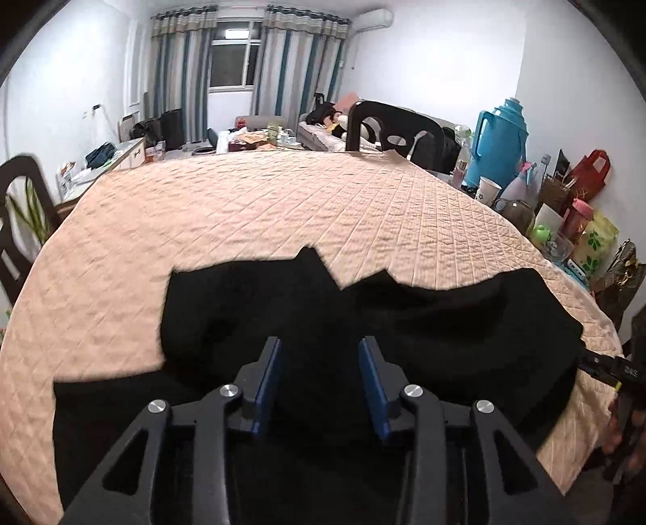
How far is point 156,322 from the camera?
0.182 meters

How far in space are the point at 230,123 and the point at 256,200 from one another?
387.3 cm

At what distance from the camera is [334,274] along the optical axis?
0.848 ft

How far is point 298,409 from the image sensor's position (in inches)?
5.62

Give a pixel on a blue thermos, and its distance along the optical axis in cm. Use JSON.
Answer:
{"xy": [501, 141], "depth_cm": 49.8}

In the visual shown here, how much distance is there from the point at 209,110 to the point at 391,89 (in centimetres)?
267.0

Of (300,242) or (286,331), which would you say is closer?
(286,331)

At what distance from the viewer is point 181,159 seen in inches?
18.91

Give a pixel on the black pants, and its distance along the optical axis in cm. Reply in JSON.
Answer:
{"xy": [363, 323], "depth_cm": 19.9}

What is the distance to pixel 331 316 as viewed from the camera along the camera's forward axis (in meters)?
0.196

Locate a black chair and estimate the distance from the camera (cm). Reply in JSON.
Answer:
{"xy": [388, 129], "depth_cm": 65.7}

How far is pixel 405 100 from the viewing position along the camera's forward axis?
223.5cm

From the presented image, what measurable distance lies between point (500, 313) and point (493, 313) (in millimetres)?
12

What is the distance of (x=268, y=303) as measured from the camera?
0.198m

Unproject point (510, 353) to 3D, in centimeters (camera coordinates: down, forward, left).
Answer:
(7.2, 18.0, -18.5)

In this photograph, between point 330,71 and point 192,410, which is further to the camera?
point 330,71

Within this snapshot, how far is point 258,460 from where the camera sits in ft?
0.382

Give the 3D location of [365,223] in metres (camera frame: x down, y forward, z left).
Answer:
(-0.081, 0.351, -0.068)

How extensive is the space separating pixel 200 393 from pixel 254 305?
83 mm

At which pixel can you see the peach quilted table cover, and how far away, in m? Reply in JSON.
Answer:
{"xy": [283, 210], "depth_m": 0.342}
